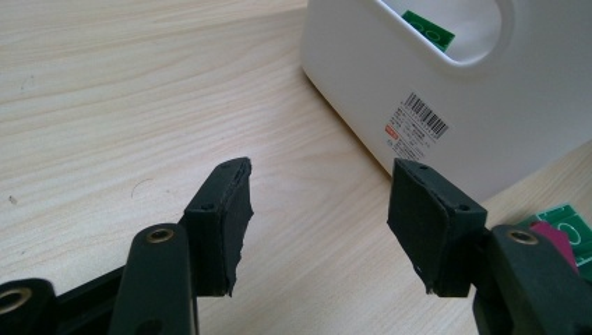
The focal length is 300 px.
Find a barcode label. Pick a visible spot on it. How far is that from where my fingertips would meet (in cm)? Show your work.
Where the fingertips would meet: at (323, 184), depth ≈ 11.2 cm
Barcode label: at (430, 120), depth ≈ 14.1 cm
Ahead = object depth − fingertip depth = 14.1 − 11.2 = 2.9 cm
Right of the fingertips ≈ 5.3 cm
Down from the fingertips ≈ -2.8 cm
Straight-line distance = √(ahead² + right² + down²) = √(2.9² + 5.3² + (-2.8)²) = 6.7 cm
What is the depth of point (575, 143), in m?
0.114
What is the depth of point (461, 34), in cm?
29.9
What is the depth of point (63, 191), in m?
0.150
